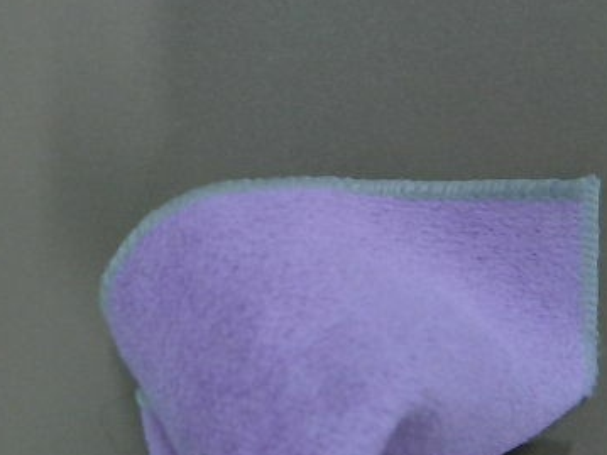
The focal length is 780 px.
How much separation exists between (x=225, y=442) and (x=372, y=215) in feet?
0.268

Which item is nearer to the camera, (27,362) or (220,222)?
(220,222)

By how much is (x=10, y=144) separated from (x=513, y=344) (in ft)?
0.506

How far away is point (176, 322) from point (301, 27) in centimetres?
10.1

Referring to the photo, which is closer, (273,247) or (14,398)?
(273,247)

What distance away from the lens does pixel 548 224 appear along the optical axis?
0.741 feet

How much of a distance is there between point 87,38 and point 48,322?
86 mm

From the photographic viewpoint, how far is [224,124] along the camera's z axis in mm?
228

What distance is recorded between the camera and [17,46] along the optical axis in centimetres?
22.8

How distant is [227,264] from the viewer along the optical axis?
0.171m

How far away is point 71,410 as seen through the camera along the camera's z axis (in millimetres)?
235

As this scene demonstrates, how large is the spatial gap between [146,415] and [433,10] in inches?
5.46

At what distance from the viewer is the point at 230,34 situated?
0.227 m

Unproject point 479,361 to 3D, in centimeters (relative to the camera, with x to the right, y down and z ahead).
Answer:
(4.1, 3.1, 18.7)

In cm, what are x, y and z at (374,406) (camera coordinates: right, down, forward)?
(1.3, 3.4, 15.1)

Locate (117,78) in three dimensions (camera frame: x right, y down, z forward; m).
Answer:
(-0.055, -0.044, 0.228)

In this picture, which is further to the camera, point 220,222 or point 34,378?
point 34,378

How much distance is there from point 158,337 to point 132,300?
1.6 cm

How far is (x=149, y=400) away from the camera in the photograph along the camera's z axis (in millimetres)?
176

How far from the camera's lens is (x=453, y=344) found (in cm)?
18.0

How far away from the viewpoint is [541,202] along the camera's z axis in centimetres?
22.6
